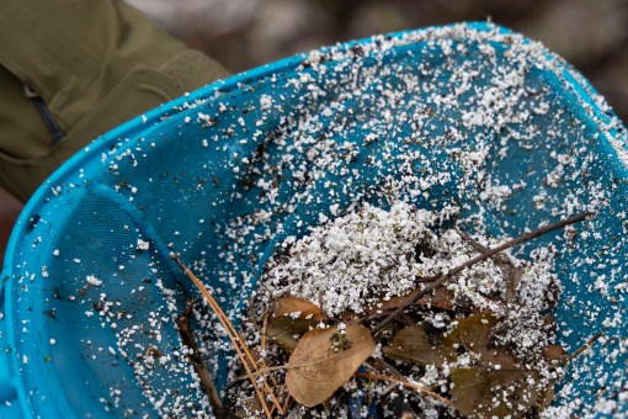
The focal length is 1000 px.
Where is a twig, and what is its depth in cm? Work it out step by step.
Location: (479, 259)
Edge pixels: (371, 330), (590, 212)
Size in pixels = sqrt((590 - 371)^2 + (330 - 212)^2) = 249 px
Real size ≈ 6.7 cm
Depth = focal length * real size / size in pixels = 1000 * 6.7 / 249 = 26.9 cm
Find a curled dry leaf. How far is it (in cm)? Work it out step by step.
Location: (326, 361)
Edge pixels: (289, 392), (366, 328)
Size in pixels = sqrt((366 - 289)^2 + (392 - 328)^2) = 100 px
Real size ≈ 2.7 cm
Depth = focal length * real size / size in pixels = 1000 * 2.7 / 100 = 27.0 cm
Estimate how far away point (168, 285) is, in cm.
30.0
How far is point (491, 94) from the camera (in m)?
0.314
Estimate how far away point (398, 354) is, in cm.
28.1
